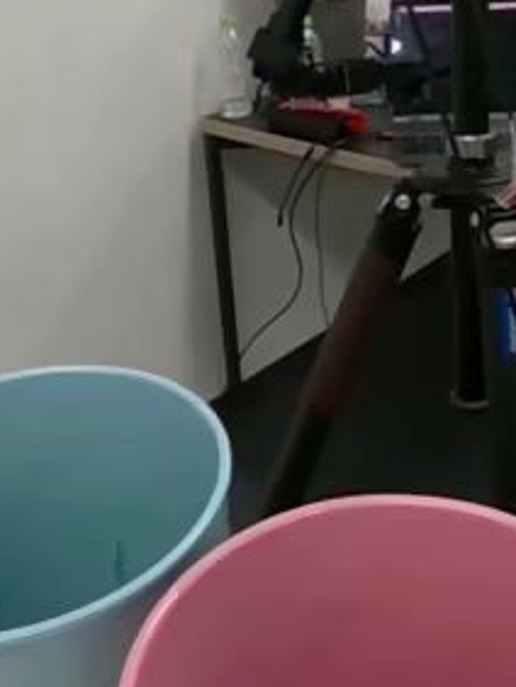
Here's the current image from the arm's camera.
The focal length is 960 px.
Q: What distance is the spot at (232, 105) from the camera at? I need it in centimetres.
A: Close to 191.9 cm.
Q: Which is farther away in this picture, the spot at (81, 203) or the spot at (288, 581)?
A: The farther one is the spot at (81, 203).
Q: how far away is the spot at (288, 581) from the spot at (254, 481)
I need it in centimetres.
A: About 160.5 cm, straight-line.
